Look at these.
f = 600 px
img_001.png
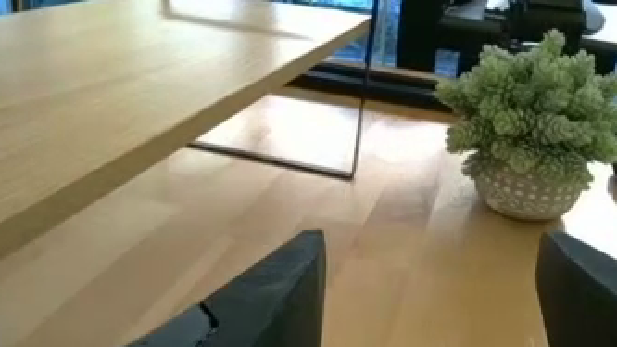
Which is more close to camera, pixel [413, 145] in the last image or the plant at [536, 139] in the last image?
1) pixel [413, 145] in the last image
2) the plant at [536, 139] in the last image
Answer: 2
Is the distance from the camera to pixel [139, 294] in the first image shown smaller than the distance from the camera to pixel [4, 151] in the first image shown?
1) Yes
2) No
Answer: 2
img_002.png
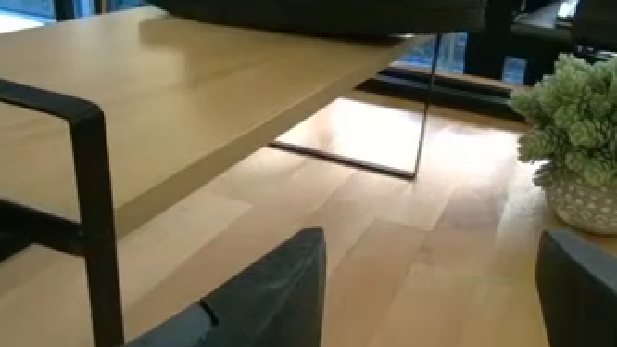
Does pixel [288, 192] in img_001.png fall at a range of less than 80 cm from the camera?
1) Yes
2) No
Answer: 1
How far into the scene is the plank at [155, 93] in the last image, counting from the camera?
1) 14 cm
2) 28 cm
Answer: 2
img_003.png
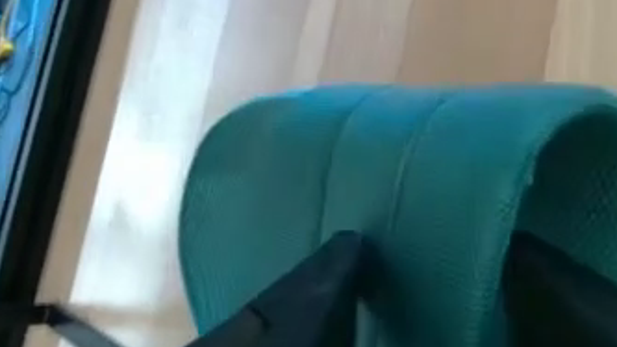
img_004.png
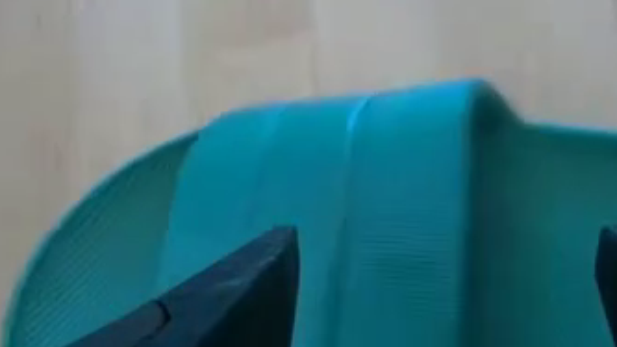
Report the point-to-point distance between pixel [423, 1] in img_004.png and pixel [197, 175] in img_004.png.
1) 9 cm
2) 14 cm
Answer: 1
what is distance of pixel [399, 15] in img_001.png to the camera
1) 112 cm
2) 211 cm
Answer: 1
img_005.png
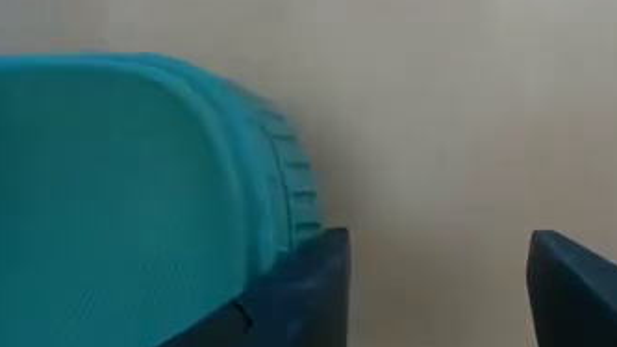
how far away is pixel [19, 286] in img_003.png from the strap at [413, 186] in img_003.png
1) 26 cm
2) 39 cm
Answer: 1
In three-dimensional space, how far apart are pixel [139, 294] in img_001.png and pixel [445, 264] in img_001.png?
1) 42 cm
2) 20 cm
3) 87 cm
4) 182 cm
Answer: 2
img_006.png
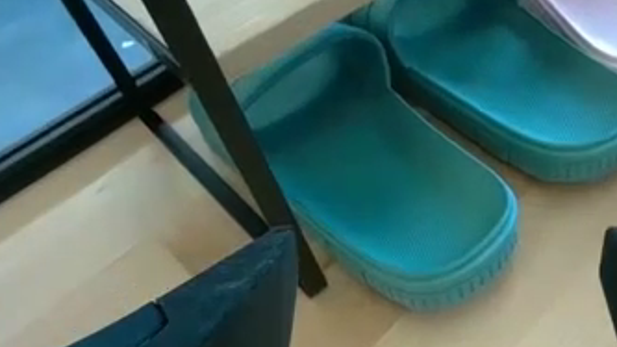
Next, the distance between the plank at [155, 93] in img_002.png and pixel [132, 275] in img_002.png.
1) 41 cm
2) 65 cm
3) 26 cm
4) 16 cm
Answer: 4
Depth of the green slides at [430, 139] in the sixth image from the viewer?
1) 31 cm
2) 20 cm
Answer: 1
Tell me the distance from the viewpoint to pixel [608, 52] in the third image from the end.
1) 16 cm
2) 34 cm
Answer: 1
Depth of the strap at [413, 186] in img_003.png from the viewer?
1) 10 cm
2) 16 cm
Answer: 1
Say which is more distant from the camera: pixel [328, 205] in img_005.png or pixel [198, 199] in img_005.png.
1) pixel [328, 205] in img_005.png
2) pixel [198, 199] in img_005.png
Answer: 1
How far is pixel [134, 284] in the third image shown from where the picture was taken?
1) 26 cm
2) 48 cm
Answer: 1
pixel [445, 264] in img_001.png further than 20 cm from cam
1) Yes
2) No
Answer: 1
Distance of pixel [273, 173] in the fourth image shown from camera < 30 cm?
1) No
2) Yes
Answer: 2
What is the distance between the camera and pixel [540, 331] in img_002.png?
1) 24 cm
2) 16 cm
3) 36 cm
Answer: 3
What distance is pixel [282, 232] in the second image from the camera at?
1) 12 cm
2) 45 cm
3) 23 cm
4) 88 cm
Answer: 2
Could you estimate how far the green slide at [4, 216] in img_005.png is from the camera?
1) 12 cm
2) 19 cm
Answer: 1
